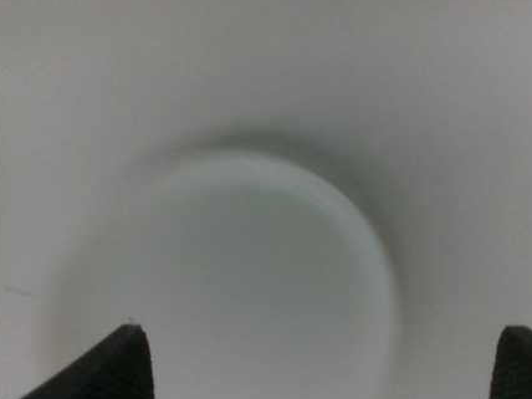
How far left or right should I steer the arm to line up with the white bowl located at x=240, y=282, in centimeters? left by 3.3
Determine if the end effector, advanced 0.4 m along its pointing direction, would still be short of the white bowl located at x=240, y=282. no
